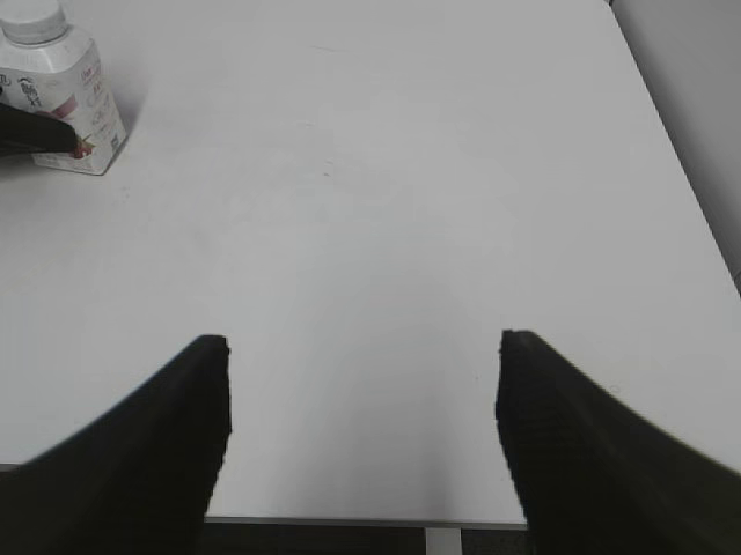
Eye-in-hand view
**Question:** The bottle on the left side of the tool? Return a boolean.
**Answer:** True

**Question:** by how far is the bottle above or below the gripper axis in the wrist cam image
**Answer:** Up 2.1 centimetres

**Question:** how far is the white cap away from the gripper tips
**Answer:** 38.4 centimetres

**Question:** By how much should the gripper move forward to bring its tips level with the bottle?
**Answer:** 31.8 centimetres

